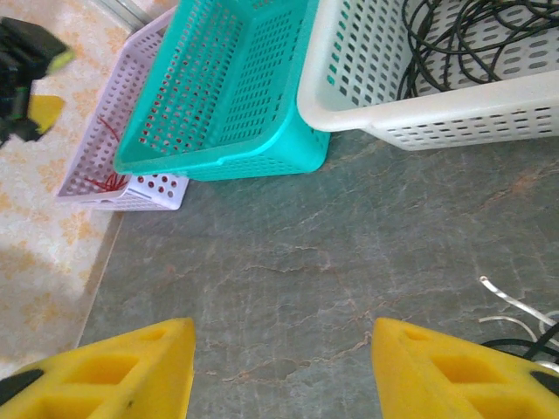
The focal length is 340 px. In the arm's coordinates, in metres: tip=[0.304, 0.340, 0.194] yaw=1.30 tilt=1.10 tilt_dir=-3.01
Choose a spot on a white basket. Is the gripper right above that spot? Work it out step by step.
White basket: at (355, 65)
Spot straight below the gripper: (453, 367)
Gap right in the picture: about -0.005 m
Gap up in the picture: about 0.216 m
Picture right, in the arm's axes = (cos(yaw), sin(yaw)) = (cos(1.30), sin(1.30)) = (0.267, 0.964)
Picture up, in the arm's axes = (-sin(yaw), cos(yaw)) = (-0.964, 0.267)
Move = gap right * picture right + gap up * picture up = -0.005 * (0.267, 0.964) + 0.216 * (-0.964, 0.267) = (-0.210, 0.053) m
Target = tip + move = (0.304, 0.340) + (-0.210, 0.053) = (0.094, 0.393) m
Distance to move = sqrt((-0.210)^2 + 0.053^2) = 0.217 m
Lined up (within 0.02 m)? 0.217 >= 0.02, so no
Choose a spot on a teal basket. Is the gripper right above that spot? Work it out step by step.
Teal basket: at (216, 117)
Spot straight below the gripper: (453, 367)
Gap right in the picture: about -0.233 m
Gap up in the picture: about 0.328 m
Picture right, in the arm's axes = (cos(yaw), sin(yaw)) = (cos(1.30), sin(1.30)) = (0.267, 0.964)
Picture up, in the arm's axes = (-sin(yaw), cos(yaw)) = (-0.964, 0.267)
Move = gap right * picture right + gap up * picture up = -0.233 * (0.267, 0.964) + 0.328 * (-0.964, 0.267) = (-0.378, -0.137) m
Target = tip + move = (0.304, 0.340) + (-0.378, -0.137) = (-0.074, 0.203) m
Distance to move = sqrt((-0.378)^2 + (-0.137)^2) = 0.402 m
Lined up (within 0.02 m)? 0.402 >= 0.02, so no
